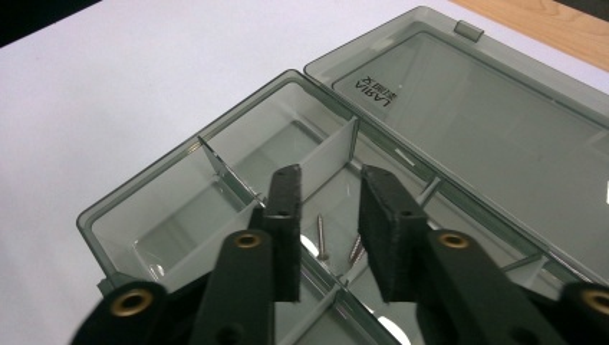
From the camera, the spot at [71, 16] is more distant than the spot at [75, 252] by 10.3 cm.
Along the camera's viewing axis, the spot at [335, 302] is 14.8 cm out.
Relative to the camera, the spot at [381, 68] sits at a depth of 20.9 cm.
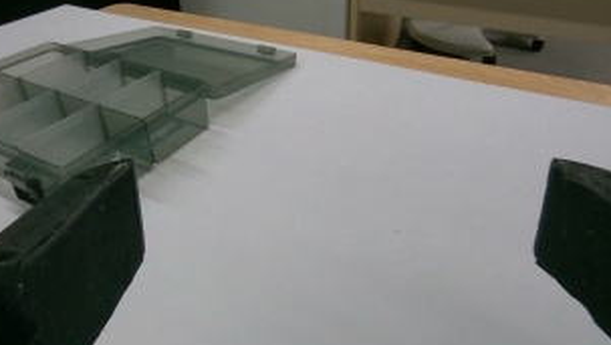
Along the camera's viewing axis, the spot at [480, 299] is 22.3 cm out.
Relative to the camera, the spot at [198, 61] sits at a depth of 45.1 cm.
